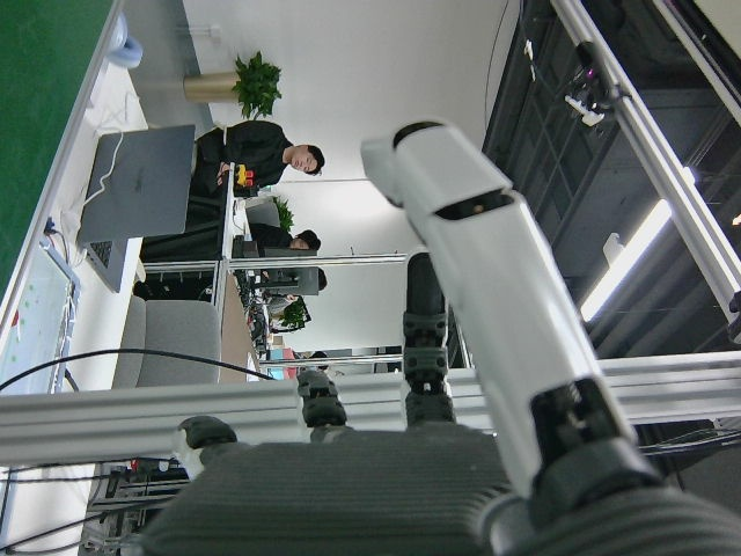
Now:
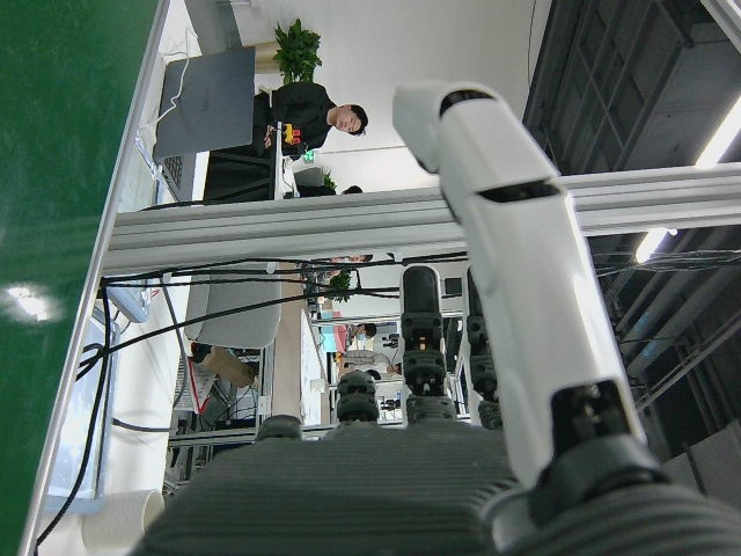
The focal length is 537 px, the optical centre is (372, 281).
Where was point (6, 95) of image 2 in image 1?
out of view
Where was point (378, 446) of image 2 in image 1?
on the gripper
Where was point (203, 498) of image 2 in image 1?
on the gripper
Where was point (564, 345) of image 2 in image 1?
moved
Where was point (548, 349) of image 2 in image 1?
moved
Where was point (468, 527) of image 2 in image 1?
on the gripper
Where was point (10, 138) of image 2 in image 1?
out of view
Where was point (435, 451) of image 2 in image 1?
on the gripper
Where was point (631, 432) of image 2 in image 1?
on the gripper
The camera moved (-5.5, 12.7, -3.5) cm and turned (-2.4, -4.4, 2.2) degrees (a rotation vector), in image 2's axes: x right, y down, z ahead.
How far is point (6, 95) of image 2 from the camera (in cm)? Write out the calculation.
Same point in image 1: out of view, so can't triangulate
Depth by eye ~ 26.9 cm
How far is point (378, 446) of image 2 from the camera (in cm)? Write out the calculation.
Same point in image 1: it moves with the camera, so can't triangulate
Depth by eye ~ 11.1 cm
